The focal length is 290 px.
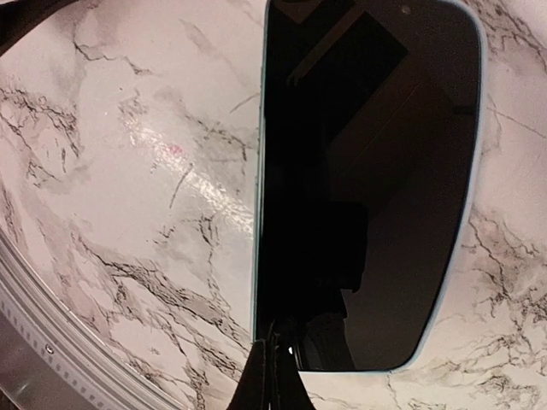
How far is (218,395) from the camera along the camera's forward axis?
0.153 meters

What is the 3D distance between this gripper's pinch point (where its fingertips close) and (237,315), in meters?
0.040

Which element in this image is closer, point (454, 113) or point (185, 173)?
point (454, 113)

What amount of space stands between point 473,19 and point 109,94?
0.153m

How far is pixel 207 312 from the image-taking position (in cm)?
13.4

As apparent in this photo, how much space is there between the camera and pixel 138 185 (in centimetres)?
12.2

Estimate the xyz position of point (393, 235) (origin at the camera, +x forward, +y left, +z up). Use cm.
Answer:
(10.1, -4.7, -1.2)

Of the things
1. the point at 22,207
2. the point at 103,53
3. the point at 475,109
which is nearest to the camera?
the point at 475,109

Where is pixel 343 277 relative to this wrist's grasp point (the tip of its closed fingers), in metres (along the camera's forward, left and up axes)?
(0.015, -0.028, 0.023)

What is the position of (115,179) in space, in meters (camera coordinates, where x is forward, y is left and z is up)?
(0.124, 0.070, 0.011)

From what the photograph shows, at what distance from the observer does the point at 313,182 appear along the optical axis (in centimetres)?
10.2

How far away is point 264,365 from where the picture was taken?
0.075 metres

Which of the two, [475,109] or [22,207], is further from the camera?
[22,207]

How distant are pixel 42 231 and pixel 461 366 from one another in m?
0.256

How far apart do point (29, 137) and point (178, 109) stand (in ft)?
0.347

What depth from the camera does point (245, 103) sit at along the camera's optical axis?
0.339ft

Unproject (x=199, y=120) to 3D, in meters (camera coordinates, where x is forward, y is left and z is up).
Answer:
(0.108, 0.026, 0.032)

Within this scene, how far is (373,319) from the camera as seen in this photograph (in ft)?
0.369

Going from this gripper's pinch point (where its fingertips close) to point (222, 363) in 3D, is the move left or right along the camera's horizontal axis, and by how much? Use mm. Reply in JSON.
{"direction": "left", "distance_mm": 25}

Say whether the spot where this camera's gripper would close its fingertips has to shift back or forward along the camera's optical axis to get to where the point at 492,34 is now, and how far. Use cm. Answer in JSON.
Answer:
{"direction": "back", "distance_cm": 1.8}

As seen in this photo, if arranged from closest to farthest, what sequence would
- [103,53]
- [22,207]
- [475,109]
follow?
[475,109] → [103,53] → [22,207]

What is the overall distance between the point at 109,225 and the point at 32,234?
0.080 meters

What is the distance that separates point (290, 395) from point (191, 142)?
0.094 m

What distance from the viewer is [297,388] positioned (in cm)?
6.4

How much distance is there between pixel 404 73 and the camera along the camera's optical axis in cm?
8.5

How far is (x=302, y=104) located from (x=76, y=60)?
11.3 centimetres

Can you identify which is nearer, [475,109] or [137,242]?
[475,109]
